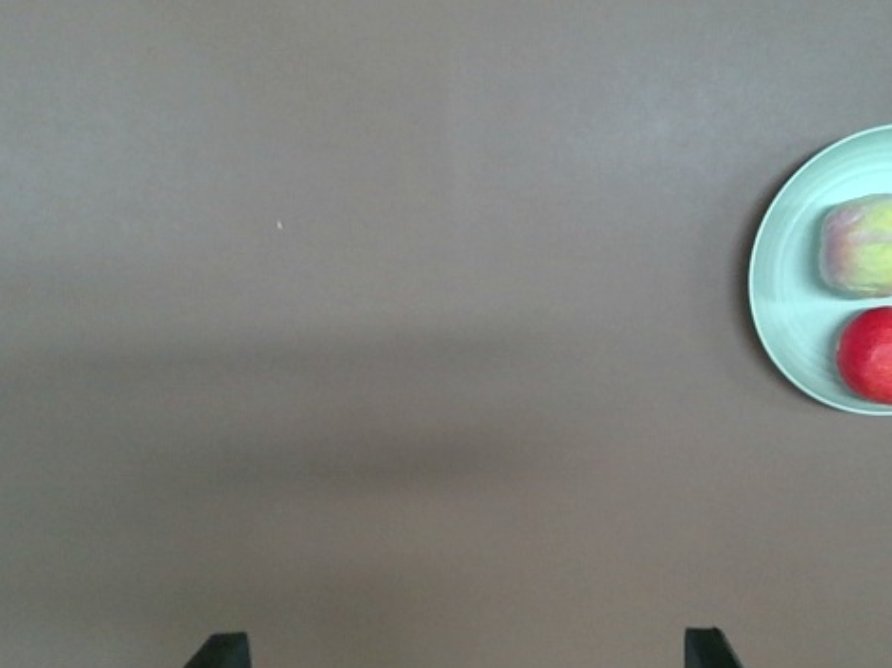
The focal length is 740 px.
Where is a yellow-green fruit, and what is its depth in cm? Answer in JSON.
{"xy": [868, 232], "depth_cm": 51.8}
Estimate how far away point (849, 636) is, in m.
0.662
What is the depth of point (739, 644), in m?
0.671
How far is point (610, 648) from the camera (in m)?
0.680
